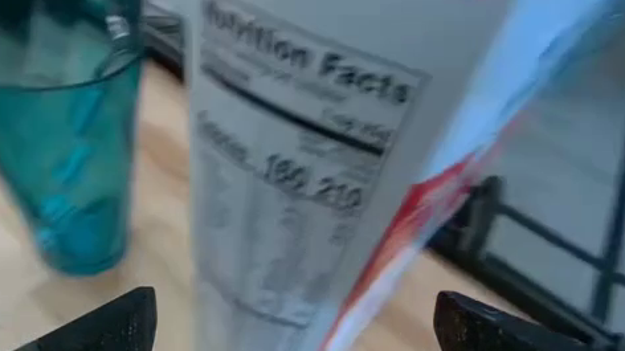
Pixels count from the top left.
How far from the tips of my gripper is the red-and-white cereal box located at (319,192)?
3.3 centimeters
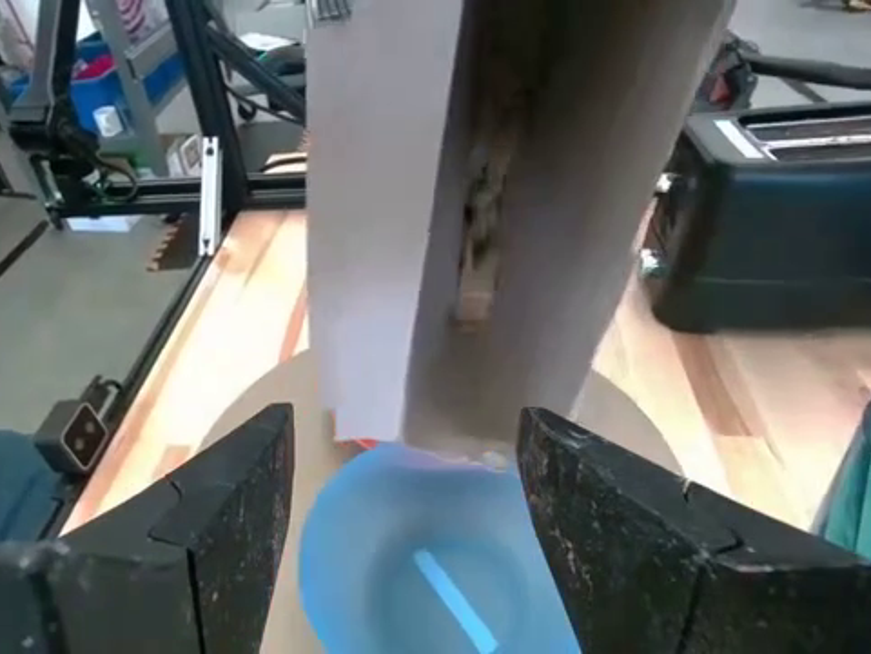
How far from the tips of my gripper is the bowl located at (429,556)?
32.5 centimeters
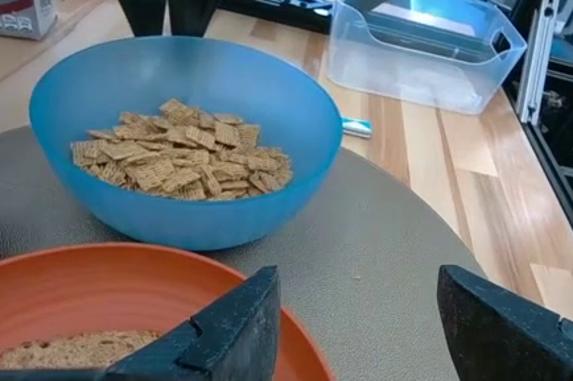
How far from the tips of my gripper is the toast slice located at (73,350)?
14.8 centimeters
